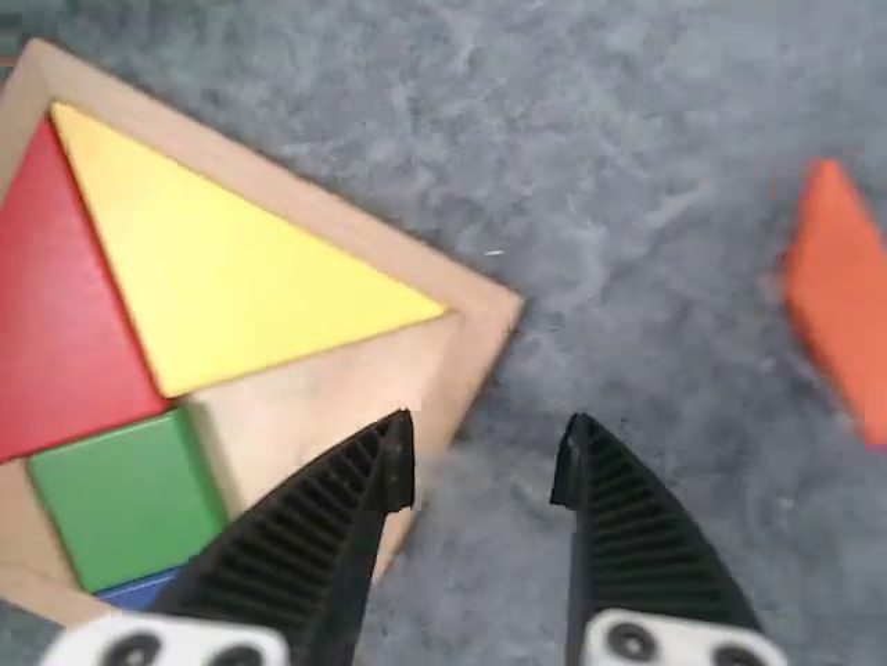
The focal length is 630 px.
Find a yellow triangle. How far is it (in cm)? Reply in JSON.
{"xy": [232, 292], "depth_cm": 15.0}
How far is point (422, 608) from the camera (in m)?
0.168
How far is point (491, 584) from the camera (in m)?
0.168
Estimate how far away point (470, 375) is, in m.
0.158
